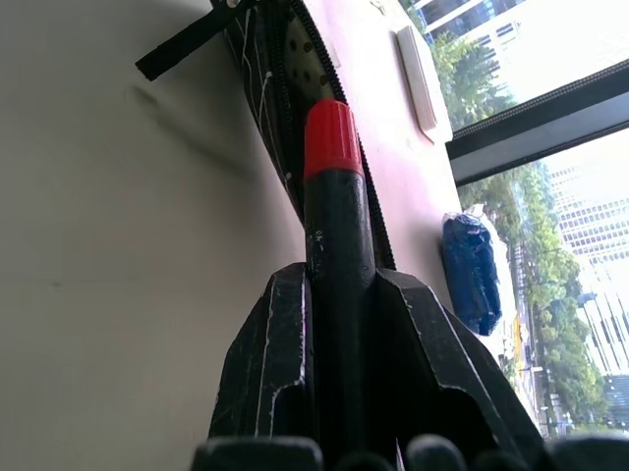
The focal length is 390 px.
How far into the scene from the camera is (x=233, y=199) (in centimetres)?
20.2

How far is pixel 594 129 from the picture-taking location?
2.715ft

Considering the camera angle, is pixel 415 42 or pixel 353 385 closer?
pixel 353 385

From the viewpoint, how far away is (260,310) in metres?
0.07

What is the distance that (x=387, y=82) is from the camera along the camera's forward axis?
0.51m

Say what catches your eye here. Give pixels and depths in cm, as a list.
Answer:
- red marker [335,226]: 9.3 cm

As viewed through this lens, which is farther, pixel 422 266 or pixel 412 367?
pixel 422 266

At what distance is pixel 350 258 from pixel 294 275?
0.043 ft

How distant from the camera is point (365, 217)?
0.324 feet

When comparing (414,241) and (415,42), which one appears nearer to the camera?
(414,241)

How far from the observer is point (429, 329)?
0.213ft

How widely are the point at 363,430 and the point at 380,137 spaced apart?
40.0 centimetres

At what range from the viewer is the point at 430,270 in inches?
16.93

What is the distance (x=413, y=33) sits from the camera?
59.2 centimetres

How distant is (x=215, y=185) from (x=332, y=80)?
0.262 feet

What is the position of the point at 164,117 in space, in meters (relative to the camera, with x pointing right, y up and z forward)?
(-0.069, 0.056, 0.184)

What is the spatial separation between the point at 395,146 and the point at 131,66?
0.35m

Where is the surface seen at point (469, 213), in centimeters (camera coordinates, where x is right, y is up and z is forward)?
(19.4, 2.7, 47.1)
